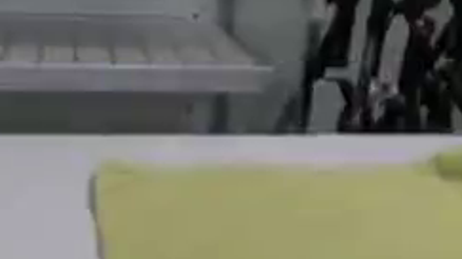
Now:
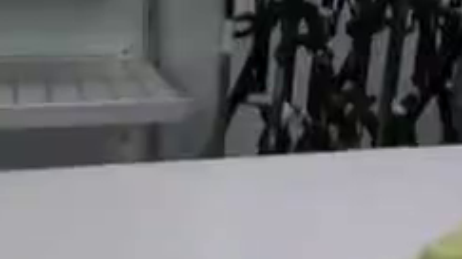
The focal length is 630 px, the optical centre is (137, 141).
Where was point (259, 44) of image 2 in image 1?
[344, 13]
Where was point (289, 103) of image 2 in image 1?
[376, 79]
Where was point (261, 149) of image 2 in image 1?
[341, 128]
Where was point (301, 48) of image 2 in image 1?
[399, 17]
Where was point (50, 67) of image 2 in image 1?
[114, 27]
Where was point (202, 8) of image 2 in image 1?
out of view
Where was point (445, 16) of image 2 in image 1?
out of view
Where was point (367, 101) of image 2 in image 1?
out of view
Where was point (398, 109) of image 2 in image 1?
out of view
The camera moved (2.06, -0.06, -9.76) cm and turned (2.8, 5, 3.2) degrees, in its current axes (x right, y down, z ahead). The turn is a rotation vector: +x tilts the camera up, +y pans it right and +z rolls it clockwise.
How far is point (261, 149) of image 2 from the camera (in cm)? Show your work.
Same point in image 1: (341, 128)
Lens distortion: small
Without the rotation = (341, 128) rotated by (-2.8, -5, -3.2) degrees = (282, 149)
Shift in x = 282 − 261 = 21 px
Pixels from centre = 282 − 137 = 145 px
Depth = (focal length × move right − pixels from centre × move ahead) / shift = (630 × 2.06 − 145 × (-9.76)) / 21 = (1297.8 − (-1415.2)) / 21 = 2713 / 21 = 129.2 cm
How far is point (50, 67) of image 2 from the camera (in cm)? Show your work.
Same point in image 1: (114, 27)
Lens distortion: small
Without the rotation = (114, 27) rotated by (-2.8, -5, -3.2) degrees = (54, 61)
Shift in y = 61 − 67 = -6 px, too small to triangulate
Depth ≈ 130.3 cm
